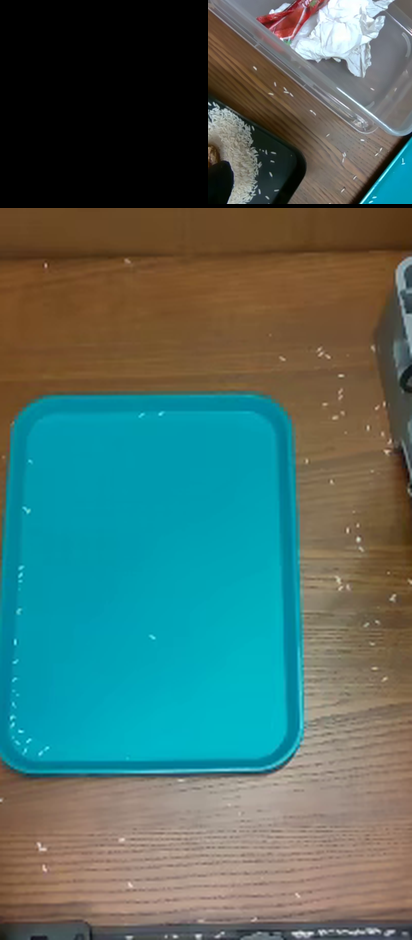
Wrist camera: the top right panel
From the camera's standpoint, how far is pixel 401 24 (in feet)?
0.981

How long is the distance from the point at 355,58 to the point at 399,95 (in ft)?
0.293

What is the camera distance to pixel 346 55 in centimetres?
26.3

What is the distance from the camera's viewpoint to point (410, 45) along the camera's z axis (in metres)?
0.299

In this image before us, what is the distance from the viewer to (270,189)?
10.55 inches

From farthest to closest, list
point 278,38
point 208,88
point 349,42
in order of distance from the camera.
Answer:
1. point 208,88
2. point 349,42
3. point 278,38

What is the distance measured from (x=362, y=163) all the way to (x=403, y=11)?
0.236 m

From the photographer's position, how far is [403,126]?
18.5cm

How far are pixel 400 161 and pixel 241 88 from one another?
246 mm

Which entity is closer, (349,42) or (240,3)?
(349,42)

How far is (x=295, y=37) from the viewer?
261 millimetres

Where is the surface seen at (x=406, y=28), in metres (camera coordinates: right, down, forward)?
(0.149, -0.114, 0.299)

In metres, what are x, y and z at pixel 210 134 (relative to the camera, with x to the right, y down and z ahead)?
(-0.124, 0.041, 0.268)

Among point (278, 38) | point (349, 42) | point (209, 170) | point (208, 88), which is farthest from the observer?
point (208, 88)

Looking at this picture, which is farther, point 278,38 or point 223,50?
point 223,50

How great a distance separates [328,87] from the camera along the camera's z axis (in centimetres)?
20.0

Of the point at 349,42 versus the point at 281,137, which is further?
the point at 281,137

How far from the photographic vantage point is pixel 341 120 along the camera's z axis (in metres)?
0.286

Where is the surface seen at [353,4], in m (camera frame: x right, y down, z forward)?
(0.060, -0.132, 0.269)

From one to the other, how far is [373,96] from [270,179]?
0.587ft

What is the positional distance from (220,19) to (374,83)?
231mm

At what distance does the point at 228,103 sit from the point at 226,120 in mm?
22

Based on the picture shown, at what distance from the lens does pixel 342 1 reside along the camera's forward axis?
269mm
